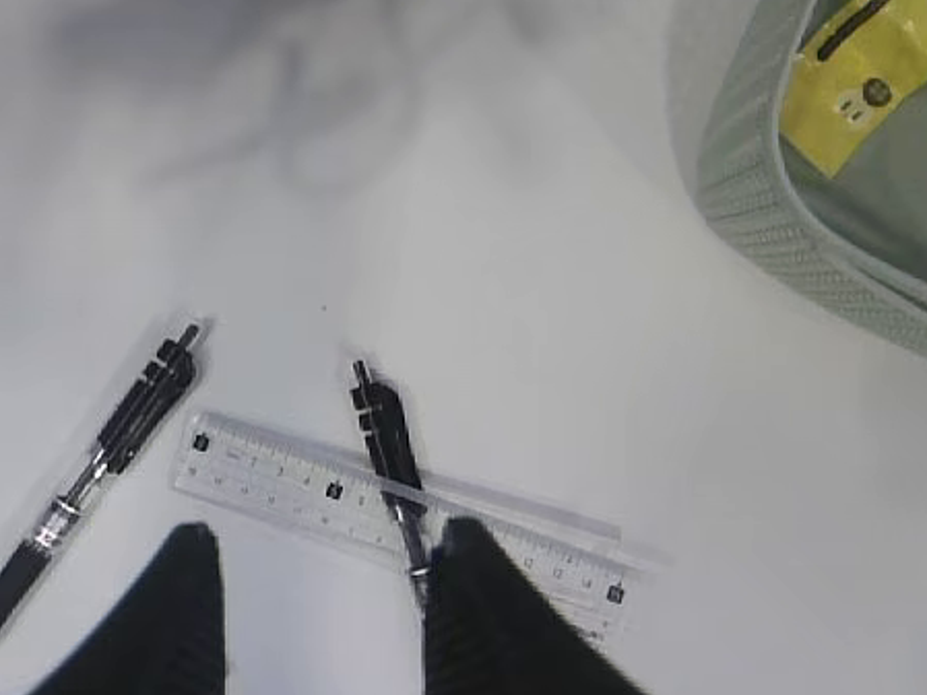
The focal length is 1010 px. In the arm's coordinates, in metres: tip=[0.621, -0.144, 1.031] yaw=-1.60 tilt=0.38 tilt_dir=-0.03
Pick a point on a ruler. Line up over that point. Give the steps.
Ruler: at (389, 512)
Going straight down, the gripper lands at: (306, 376)
Offset right in the picture ≈ 0.029 m
Offset up in the picture ≈ -0.047 m
Picture right, in the arm's axes = (cos(yaw), sin(yaw)) = (cos(-1.60), sin(-1.60)) = (-0.029, -1.000)
Picture up, in the arm's axes = (-sin(yaw), cos(yaw)) = (1.000, -0.029)
Move = offset right × picture right + offset up × picture up = 0.029 × (-0.029, -1.000) + (-0.047) × (1.000, -0.029) = (-0.048, -0.028) m
Goal = tip + move = (0.621, -0.144) + (-0.048, -0.028) = (0.573, -0.172) m
Distance to move = √((-0.048)² + (-0.028)²) = 0.056 m
Lined up to begin with (within 0.02 m)? 0.056 ≥ 0.02, so no
